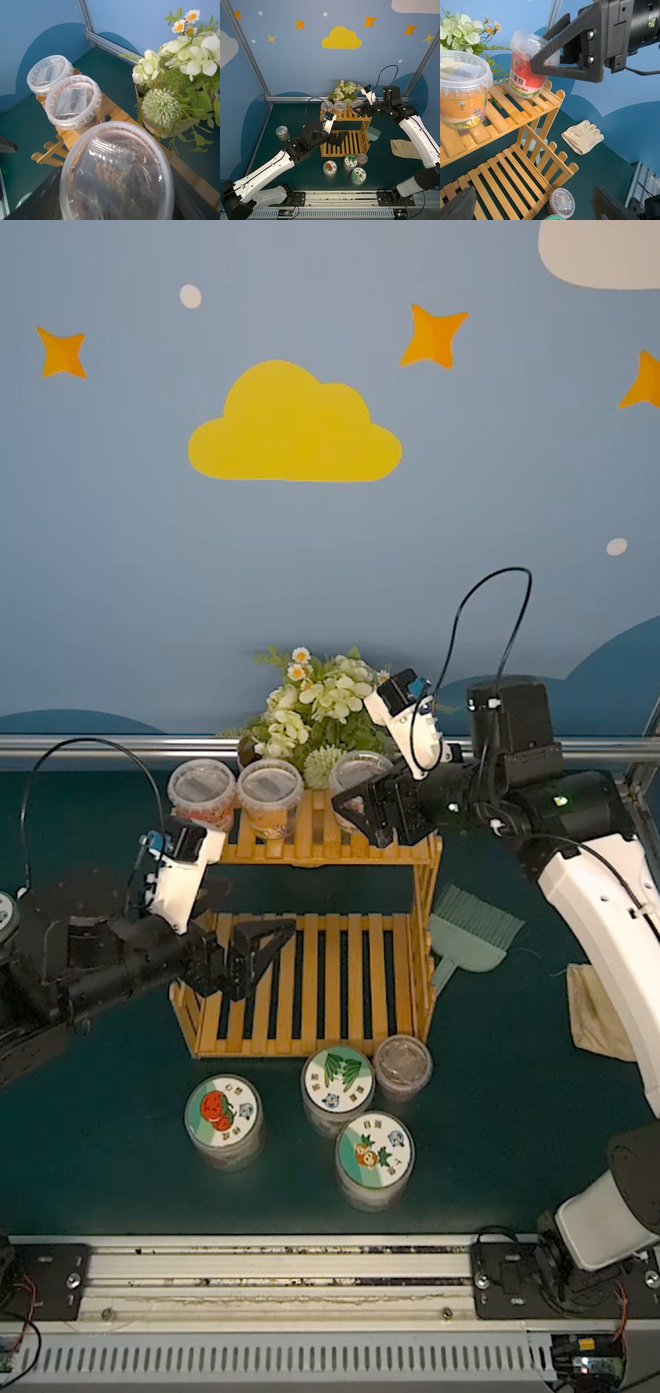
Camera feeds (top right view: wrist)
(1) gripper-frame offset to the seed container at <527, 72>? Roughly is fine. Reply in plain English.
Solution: To get to the seed container at <527, 72>: 0.01m left, 0.07m up and 0.10m forward.
